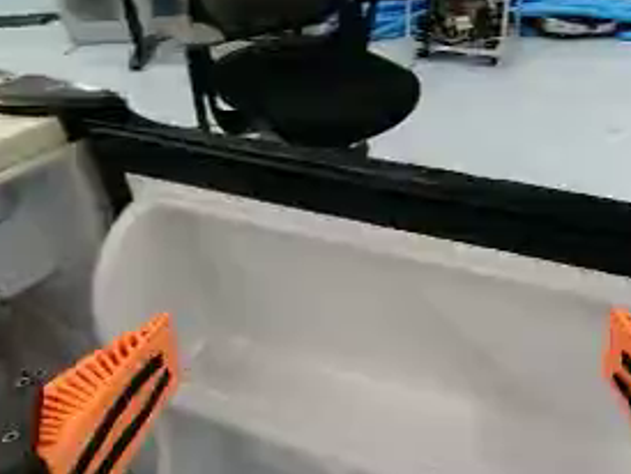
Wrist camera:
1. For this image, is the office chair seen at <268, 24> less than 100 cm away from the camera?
No
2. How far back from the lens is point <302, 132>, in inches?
Approx. 50.5 in
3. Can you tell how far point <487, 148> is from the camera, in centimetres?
Approx. 205.7 cm
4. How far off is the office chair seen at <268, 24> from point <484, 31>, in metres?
Approx. 1.779 m
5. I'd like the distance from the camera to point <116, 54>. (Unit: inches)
Approx. 131.1 in
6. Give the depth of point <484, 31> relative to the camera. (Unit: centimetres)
Approx. 282.4 cm
